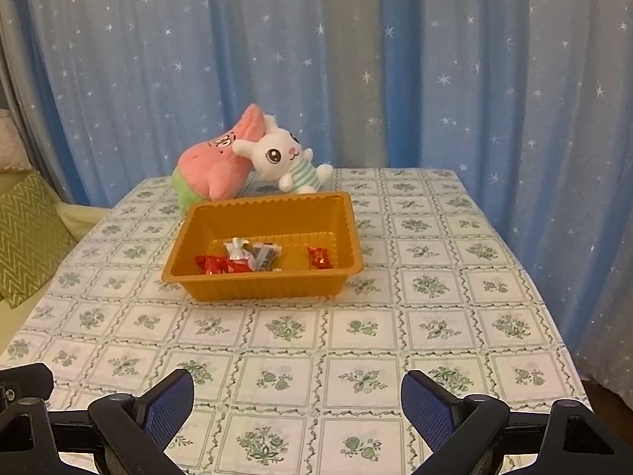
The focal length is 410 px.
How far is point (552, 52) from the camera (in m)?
0.686
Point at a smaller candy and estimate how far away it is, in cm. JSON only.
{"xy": [318, 256], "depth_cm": 62.4}
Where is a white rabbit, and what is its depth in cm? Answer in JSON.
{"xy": [278, 160], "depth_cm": 75.2}
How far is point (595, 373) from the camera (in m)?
1.172
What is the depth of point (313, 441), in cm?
38.9
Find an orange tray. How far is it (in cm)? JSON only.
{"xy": [291, 222], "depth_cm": 68.9}
